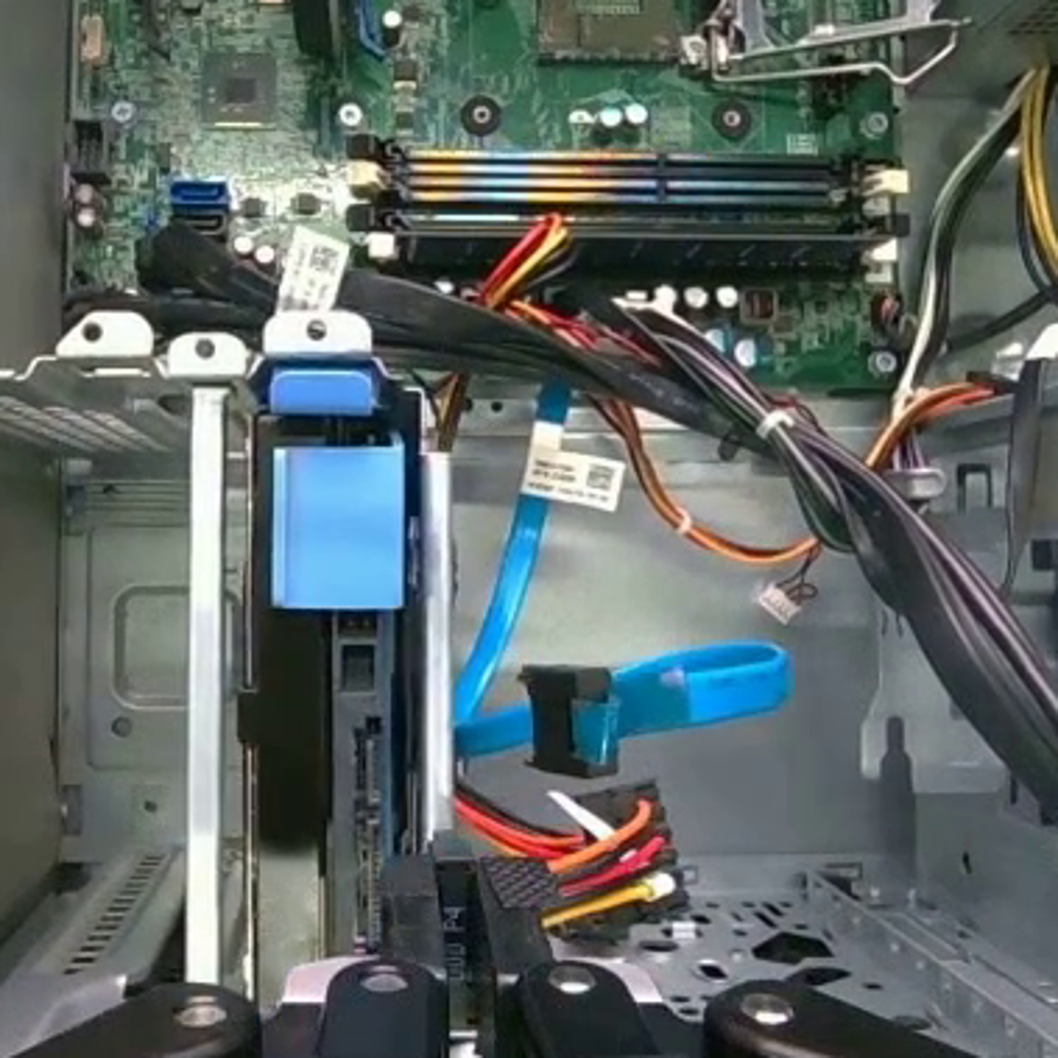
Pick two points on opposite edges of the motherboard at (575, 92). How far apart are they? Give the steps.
Real size ≈ 24.3 cm
Endpoints: (74, 86), (895, 97)
Apparent size = √((895 − 74)² + (97 − 86)²) = 821 px
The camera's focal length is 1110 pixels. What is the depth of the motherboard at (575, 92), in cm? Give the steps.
Depth = focal length × real size ÷ apparent size = 1110 × 24.3 ÷ 821 = 32.9 cm
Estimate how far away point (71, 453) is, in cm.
31.2
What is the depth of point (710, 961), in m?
0.28
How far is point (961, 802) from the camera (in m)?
0.30
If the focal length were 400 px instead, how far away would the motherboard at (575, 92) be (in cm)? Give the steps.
Depth = focal length × real size ÷ apparent size = 400 × 24.3 ÷ 821 = 11.8 cm
